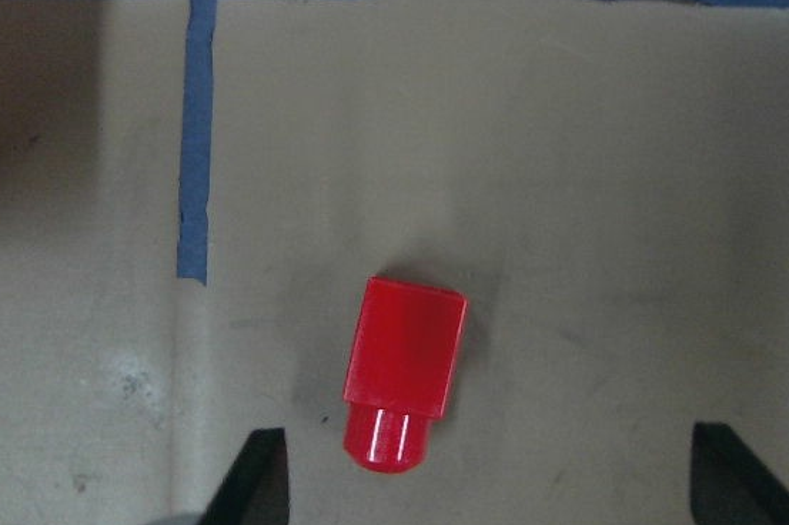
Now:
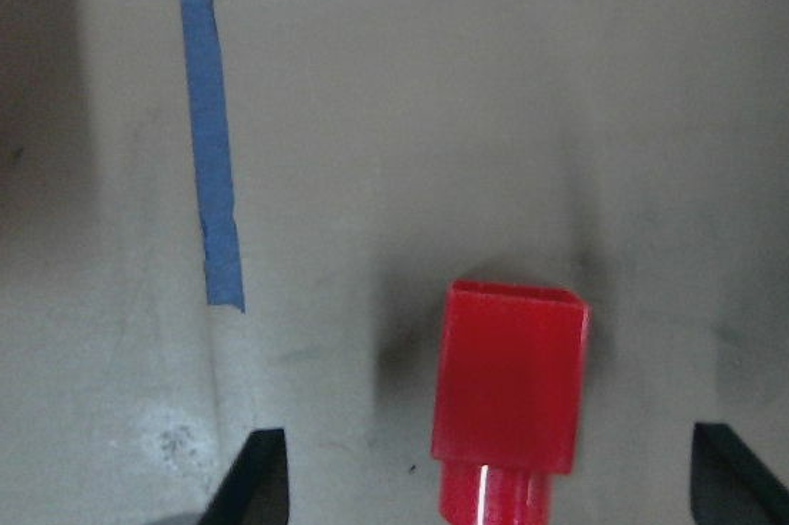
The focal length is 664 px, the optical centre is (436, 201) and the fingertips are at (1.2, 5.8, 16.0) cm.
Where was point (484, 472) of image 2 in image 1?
[379, 415]
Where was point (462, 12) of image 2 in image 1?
[404, 76]
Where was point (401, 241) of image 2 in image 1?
[336, 243]
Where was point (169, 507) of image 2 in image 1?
[123, 436]
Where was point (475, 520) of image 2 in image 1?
[369, 450]
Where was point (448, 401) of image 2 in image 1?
[359, 359]
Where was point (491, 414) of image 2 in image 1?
[390, 371]
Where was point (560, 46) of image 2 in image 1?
[472, 111]
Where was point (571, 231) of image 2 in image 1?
[466, 248]
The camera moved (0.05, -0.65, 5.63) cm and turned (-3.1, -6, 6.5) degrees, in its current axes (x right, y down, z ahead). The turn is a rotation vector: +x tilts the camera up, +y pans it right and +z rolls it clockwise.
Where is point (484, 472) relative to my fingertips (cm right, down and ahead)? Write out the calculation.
Same point in image 1: (379, 415)
Lens distortion: small
With the camera's turn undone = (379, 415) rotated by (3.1, 6, -6.5) degrees = (471, 377)
Parallax in y = 377 - 472 = -95 px
Pixels from centre = 377 - 201 = 176 px
Depth = (focal length × move down - pixels from centre × move ahead) / parallax = (664 × (-0.65) - 176 × 5.63) / (-95) = (-431.6 - 990.88) / (-95) = -1422.48 / (-95) = 15.0 cm
Right of the camera = (x - centre x) × depth / focal length = (484 - 436) × 15.0 / 664 = 1.1 cm
Down from the camera = (y - centre y) × depth / focal length = (472 - 201) × 15.0 / 664 = 6.1 cm
Offset = (right, down, depth) - fingertips = (1.1, 6.1, 15.0) - (1.2, 5.8, 16.0) = (-0.1, 0.3, -1.0) cm
Is that point where the fingertips would close? yes
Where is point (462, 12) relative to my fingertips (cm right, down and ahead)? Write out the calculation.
Same point in image 1: (404, 76)
Lens distortion: small
With the camera's turn undone = (404, 76) rotated by (3.1, 6, -6.5) degrees = (457, 39)
Parallax in y = 39 - 12 = 27 px
Pixels from centre = 39 - 201 = -162 px
Depth = (focal length × move down - pixels from centre × move ahead) / parallax = (664 × (-0.65) - (-162) × 5.63) / 27 = (-431.6 - (-912.06)) / 27 = 480.46 / 27 = 17.8 cm
Right of the camera = (x - centre x) × depth / focal length = (462 - 436) × 17.8 / 664 = 0.7 cm
Down from the camera = (y - centre y) × depth / focal length = (12 - 201) × 17.8 / 664 = -5.1 cm
Offset = (right, down, depth) - fingertips = (0.7, -5.1, 17.8) - (1.2, 5.8, 16.0) = (-0.5, -10.9, 1.8) cm
Is that point where the fingertips would close? no
